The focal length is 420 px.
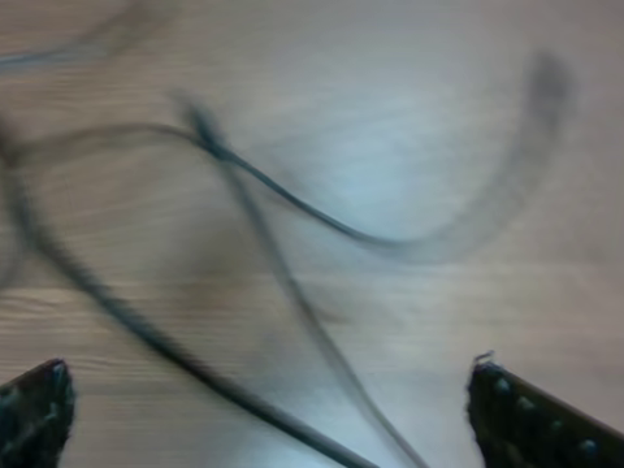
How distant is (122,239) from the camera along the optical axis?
28.9 cm

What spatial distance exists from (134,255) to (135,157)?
0.227 ft

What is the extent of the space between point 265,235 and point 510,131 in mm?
181

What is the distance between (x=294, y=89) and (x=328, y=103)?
2.6 centimetres

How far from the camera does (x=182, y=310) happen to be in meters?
0.291

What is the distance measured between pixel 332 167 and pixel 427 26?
11.6 centimetres

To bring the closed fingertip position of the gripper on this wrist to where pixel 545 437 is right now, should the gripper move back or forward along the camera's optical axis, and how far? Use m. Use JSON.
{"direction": "back", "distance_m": 0.021}

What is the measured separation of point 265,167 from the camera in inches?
11.53

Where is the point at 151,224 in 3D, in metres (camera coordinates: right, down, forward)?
(-0.114, -0.007, 0.290)

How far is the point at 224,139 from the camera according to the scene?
0.292 metres

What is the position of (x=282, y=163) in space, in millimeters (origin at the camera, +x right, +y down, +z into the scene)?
(-21, -49, 293)

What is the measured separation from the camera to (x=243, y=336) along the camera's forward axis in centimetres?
29.2

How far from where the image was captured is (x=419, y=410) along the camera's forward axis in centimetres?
29.6

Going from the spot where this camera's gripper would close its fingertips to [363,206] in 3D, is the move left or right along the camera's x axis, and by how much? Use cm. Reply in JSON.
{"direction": "right", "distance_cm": 4.4}

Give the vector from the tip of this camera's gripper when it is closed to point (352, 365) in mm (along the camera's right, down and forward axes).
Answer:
(37, 57, 200)

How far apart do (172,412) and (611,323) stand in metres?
0.307

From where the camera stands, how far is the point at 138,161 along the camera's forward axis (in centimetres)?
29.0

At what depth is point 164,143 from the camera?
0.953ft

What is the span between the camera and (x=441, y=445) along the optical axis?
29.7 centimetres

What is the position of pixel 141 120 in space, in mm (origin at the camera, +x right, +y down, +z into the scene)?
(-122, -81, 290)

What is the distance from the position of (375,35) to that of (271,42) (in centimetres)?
7.2

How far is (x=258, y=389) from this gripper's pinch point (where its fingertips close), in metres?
0.213
